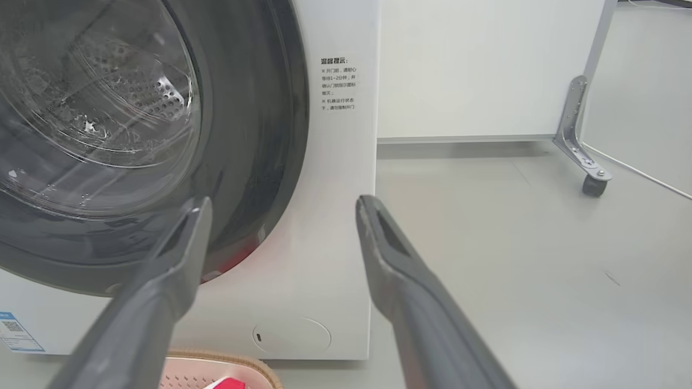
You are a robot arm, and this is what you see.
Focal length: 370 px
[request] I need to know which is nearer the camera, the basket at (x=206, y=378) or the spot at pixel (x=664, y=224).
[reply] The basket at (x=206, y=378)
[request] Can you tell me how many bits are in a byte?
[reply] Eight bits
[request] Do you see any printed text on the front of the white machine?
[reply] Yes, there is some small dark text printed on it.
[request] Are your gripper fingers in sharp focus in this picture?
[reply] No, they look somewhat blurry.
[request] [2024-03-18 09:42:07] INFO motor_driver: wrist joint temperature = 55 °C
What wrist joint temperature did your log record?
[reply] 55 °C
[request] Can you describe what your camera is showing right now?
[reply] My two gripper fingers are in front of a white front-loading washing machine with a dark round door, with part of a pink basket holding something red at the bottom and a white panel on a caster to the right.
